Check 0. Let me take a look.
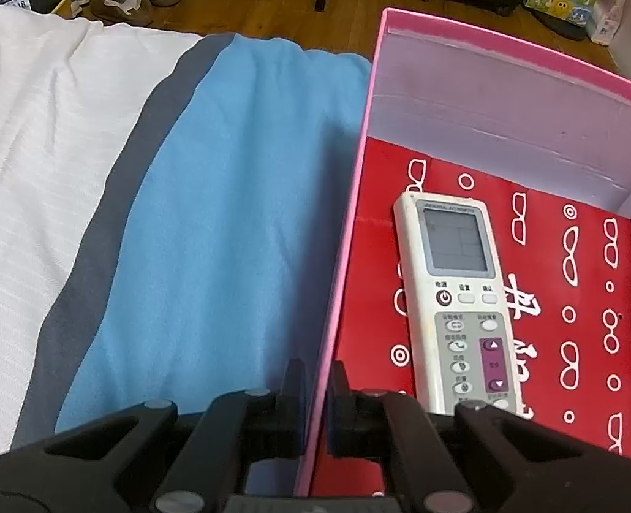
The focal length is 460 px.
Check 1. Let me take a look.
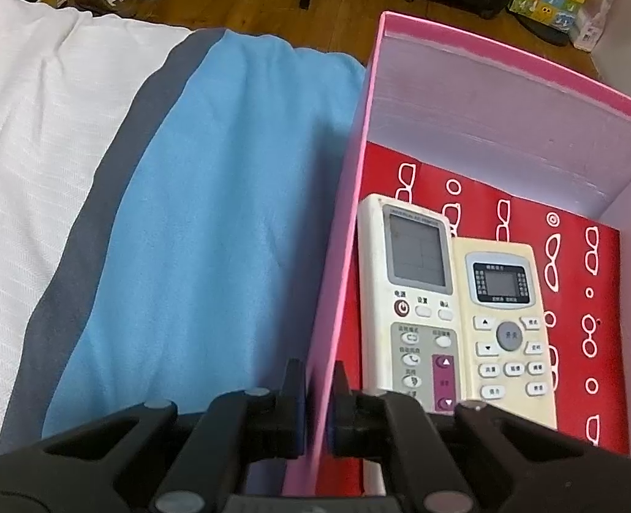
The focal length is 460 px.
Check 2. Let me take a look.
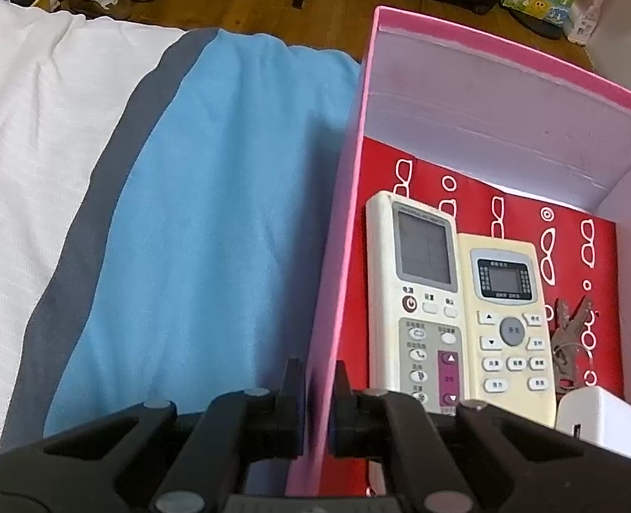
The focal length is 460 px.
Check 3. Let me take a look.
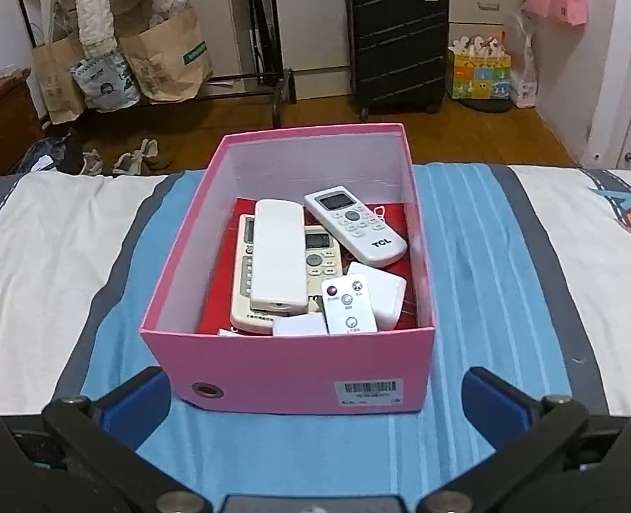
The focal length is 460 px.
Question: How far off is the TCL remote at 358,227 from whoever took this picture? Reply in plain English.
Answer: 48.7 cm.

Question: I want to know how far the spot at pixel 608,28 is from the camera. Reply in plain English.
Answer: 107.1 cm or so.

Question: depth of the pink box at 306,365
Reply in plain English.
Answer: Close to 31.4 cm.

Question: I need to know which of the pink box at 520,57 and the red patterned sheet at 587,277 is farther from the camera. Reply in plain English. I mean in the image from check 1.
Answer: The red patterned sheet, it's more distant.

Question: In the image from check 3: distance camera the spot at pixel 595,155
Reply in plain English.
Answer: 135.3 cm.

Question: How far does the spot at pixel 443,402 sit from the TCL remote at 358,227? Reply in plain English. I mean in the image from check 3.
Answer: Approximately 20.9 cm.

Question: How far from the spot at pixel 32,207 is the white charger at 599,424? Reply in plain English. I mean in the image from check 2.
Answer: 33.6 cm

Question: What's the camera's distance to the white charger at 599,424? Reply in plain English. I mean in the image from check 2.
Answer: Roughly 18.2 cm from the viewpoint.

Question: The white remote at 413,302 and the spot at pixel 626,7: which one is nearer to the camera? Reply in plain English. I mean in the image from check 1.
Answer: The white remote at 413,302, I think.

